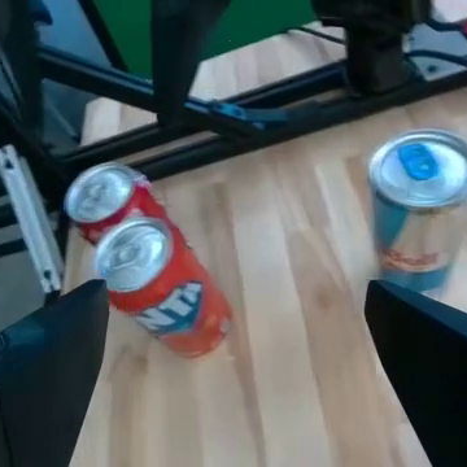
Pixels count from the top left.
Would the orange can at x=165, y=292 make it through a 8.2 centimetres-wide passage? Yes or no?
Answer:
Yes
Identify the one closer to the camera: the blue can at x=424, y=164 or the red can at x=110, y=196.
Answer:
The blue can
